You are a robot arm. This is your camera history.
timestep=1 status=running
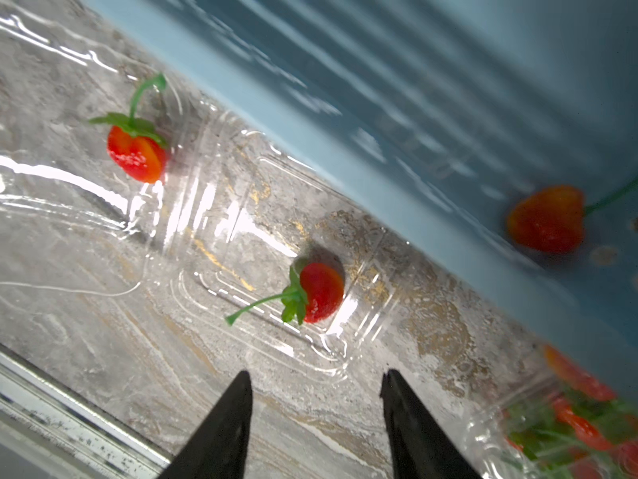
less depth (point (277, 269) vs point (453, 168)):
point (453, 168)
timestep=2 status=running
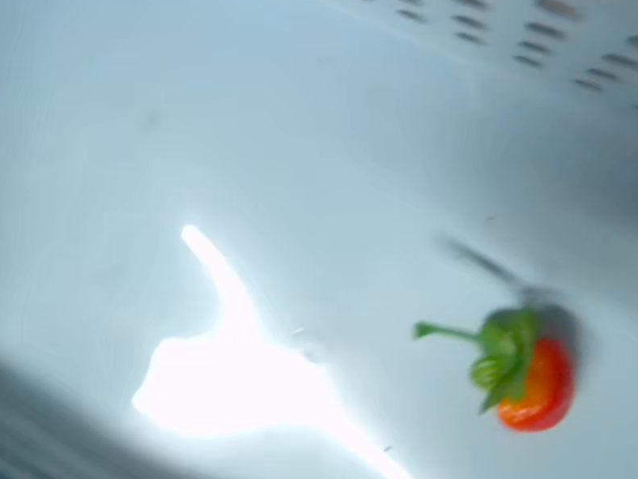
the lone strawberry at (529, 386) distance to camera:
141 mm
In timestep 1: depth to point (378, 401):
157 mm
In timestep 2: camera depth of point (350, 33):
156 mm
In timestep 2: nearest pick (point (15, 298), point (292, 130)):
point (292, 130)
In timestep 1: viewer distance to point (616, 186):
108 mm
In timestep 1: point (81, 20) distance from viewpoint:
116 mm
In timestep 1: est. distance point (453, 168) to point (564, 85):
46 mm
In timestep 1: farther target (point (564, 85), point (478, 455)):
point (478, 455)
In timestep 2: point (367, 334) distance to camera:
169 mm
